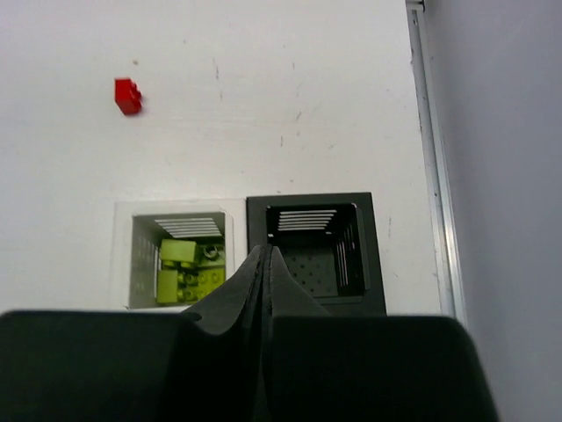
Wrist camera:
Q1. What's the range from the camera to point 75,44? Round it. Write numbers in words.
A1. Forty-seven centimetres

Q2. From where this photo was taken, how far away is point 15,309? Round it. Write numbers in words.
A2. Thirty-eight centimetres

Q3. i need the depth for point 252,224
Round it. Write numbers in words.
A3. Twenty-eight centimetres

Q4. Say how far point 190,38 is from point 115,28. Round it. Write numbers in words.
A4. Eleven centimetres

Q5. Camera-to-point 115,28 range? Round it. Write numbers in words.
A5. Forty-eight centimetres

